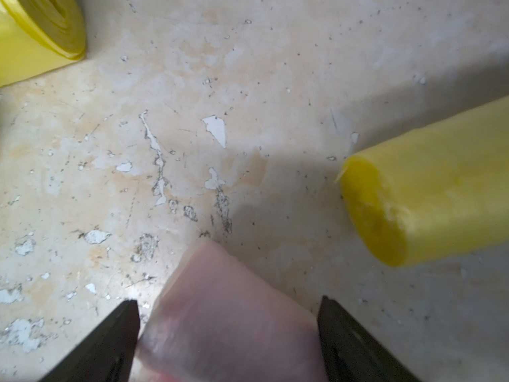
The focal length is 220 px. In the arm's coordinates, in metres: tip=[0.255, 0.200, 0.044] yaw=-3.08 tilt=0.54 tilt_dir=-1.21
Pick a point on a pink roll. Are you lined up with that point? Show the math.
Pink roll: pixel (231, 319)
Spot straight below the gripper: (223, 312)
Offset right in the picture ≈ 0.004 m
Offset up in the picture ≈ 0.003 m
Picture right, in the arm's axes = (cos(yaw), sin(yaw)) = (cos(-3.08), sin(-3.08)) = (-0.998, -0.062)
Picture up, in the arm's axes = (-sin(yaw), cos(yaw)) = (0.062, -0.998)
Move = offset right × picture right + offset up × picture up = 0.004 × (-0.998, -0.062) + 0.003 × (0.062, -0.998) = (-0.004, -0.003) m
Target = tip + move = (0.255, 0.200) + (-0.004, -0.003) = (0.251, 0.197) m
Length of the move = √((-0.004)² + (-0.003)²) = 0.005 m
Lined up (within 0.02 m)? 0.005 < 0.02, so yes
